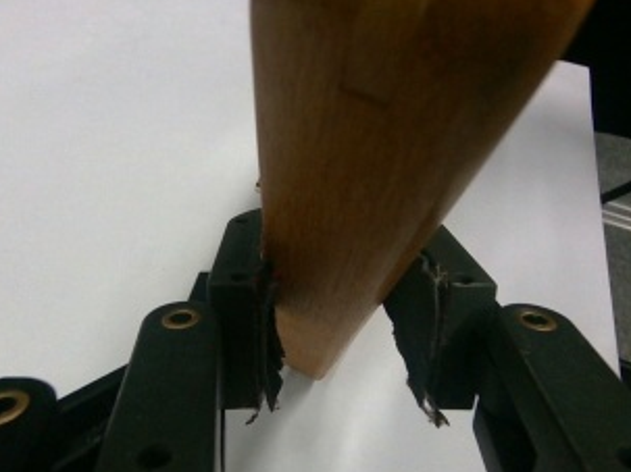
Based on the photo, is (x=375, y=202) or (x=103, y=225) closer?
(x=375, y=202)

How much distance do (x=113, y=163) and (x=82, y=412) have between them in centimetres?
22.3

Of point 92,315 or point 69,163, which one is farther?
point 69,163

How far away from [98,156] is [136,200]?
4.6 centimetres

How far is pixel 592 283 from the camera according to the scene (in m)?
0.23

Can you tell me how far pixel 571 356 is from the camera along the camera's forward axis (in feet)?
0.22

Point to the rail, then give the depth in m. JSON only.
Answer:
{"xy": [369, 171], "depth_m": 0.053}

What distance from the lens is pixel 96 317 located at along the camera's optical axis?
19.5 cm

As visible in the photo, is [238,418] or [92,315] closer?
[238,418]

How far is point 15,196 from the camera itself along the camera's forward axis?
0.23 meters

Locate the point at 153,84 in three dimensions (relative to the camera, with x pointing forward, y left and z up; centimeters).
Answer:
(31.2, 11.5, 10.7)

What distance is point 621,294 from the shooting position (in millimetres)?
1069

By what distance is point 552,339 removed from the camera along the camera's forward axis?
0.07 m

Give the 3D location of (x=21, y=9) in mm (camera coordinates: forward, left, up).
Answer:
(365, 249, 193)

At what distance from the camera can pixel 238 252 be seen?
0.285 ft

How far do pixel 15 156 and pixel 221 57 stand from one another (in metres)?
0.16

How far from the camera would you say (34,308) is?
194 mm

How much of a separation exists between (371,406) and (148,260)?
4.84 inches
